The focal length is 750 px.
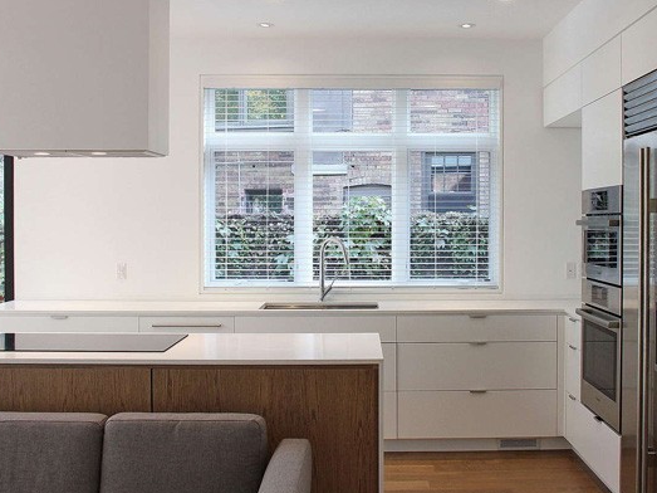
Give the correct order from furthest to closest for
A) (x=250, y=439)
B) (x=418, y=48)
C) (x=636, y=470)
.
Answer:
(x=418, y=48)
(x=636, y=470)
(x=250, y=439)

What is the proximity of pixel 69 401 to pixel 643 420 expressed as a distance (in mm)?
2198

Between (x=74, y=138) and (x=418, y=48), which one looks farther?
(x=418, y=48)

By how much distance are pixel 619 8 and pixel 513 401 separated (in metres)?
2.33

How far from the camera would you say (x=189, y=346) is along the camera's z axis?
9.74ft

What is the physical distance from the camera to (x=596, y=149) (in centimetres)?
365

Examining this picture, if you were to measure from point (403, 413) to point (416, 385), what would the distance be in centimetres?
18

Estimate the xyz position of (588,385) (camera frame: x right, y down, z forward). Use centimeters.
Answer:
(135, 72, 383)

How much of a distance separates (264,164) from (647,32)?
271 cm

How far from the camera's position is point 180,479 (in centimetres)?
246

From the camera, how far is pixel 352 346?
9.60 feet

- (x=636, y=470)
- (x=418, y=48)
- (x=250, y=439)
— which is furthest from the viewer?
(x=418, y=48)

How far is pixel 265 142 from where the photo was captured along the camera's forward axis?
16.4 feet

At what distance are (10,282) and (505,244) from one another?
130 inches

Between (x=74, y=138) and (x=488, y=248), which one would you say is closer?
(x=74, y=138)

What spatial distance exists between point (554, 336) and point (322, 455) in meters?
2.20

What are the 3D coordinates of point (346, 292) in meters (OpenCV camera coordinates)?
(0.12, 0.30, 4.97)

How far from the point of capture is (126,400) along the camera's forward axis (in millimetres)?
2731

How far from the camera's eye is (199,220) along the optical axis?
16.3ft

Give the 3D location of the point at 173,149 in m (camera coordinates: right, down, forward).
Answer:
(-1.01, -0.64, 4.97)

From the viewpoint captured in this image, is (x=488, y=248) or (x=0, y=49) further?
(x=488, y=248)

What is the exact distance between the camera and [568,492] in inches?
151

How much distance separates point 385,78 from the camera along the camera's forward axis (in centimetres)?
488
